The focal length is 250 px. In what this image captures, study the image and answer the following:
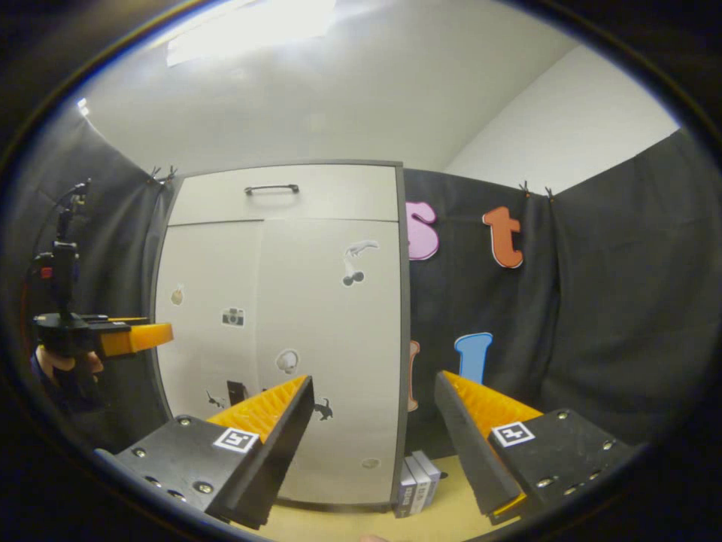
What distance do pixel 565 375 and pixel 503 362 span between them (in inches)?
11.79

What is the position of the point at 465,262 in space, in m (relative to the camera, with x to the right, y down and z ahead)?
(0.359, -0.035, 0.775)

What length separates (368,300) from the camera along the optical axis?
1.351 feet

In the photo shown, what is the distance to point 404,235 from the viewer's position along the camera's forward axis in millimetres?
442

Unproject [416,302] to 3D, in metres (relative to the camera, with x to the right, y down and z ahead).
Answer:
(0.175, 0.115, 0.748)

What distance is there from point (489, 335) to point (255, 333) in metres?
0.75

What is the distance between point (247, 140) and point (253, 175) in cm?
195.7

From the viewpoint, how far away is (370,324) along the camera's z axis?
40.4 cm

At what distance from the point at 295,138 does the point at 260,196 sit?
1945mm

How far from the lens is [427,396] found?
71.0 centimetres

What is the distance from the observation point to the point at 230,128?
157.3 centimetres

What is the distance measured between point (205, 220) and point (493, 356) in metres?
0.99

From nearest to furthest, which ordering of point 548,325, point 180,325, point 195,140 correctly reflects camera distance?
1. point 180,325
2. point 548,325
3. point 195,140

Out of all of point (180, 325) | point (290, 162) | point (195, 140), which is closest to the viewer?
point (180, 325)

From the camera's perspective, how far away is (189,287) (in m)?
0.40

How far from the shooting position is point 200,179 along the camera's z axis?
0.45m

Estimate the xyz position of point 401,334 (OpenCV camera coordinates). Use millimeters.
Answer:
(70, 126, 404)

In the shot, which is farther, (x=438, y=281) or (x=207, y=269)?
(x=438, y=281)

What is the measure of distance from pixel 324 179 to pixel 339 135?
6.210ft

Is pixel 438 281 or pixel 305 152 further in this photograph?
pixel 305 152

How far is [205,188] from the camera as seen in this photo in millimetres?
440

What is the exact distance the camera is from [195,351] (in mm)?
372

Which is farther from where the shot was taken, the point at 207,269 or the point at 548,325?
the point at 548,325
